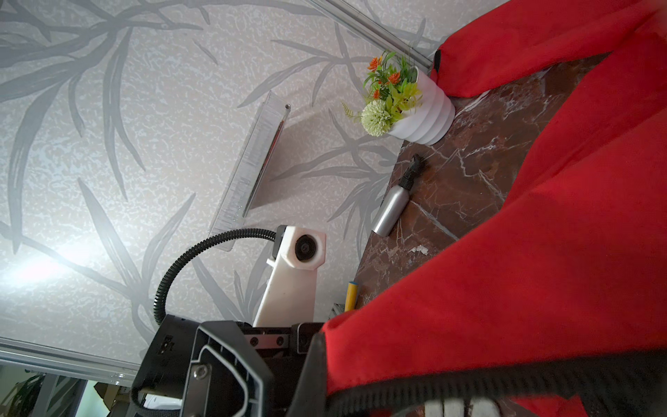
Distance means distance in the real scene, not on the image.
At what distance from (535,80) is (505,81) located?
1.41 inches

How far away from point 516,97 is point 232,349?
48.1 centimetres

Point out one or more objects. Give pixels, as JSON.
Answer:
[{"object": "zipper tape", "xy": [469, 388]}]

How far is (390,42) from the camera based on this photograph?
667 millimetres

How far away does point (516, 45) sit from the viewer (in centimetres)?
36.6

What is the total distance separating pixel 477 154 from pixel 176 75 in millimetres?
689

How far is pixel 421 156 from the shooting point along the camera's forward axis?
551 mm

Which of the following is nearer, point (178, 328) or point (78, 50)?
point (178, 328)

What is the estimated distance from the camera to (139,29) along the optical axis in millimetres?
553

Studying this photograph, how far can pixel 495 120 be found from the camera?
38.6 cm

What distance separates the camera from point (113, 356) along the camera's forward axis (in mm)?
593

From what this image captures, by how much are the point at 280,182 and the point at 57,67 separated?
0.539 meters

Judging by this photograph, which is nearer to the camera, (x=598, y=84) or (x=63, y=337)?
(x=598, y=84)

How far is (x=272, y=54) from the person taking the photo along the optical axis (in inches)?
24.72

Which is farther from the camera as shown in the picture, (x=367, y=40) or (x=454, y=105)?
(x=367, y=40)

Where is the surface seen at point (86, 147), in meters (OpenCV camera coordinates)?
(-0.556, -0.138, 0.546)

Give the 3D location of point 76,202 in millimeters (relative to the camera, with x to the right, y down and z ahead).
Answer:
(-584, -19, 550)

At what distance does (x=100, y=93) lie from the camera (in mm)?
544
